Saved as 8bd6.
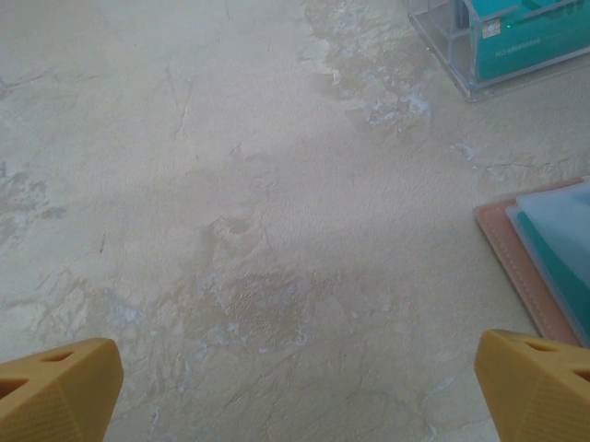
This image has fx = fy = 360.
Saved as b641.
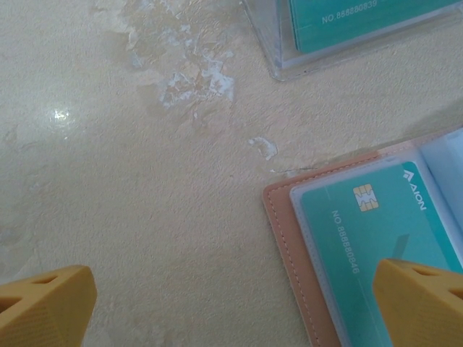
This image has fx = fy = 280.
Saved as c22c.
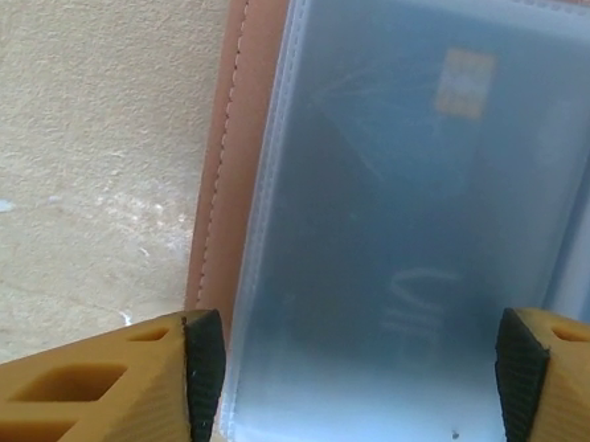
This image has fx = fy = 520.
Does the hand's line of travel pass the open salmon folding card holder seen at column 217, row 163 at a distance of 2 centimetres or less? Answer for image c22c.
no
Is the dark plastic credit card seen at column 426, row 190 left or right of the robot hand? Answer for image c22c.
I'd say right.
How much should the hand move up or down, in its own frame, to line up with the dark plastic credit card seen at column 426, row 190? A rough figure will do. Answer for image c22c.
Roughly 2 centimetres up.
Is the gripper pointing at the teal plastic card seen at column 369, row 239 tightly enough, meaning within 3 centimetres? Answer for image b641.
no
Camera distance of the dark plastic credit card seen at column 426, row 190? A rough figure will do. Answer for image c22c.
Looks like 10 centimetres.
